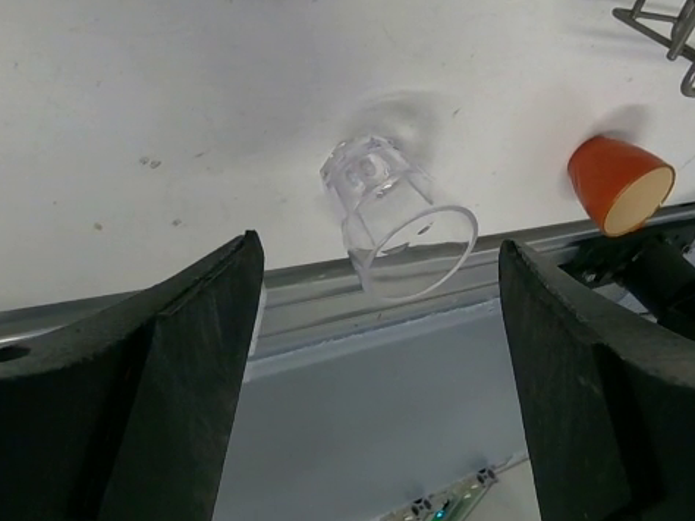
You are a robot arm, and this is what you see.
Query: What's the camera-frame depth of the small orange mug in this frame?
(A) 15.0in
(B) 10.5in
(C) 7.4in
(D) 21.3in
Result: A
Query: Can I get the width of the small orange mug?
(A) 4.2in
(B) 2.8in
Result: B
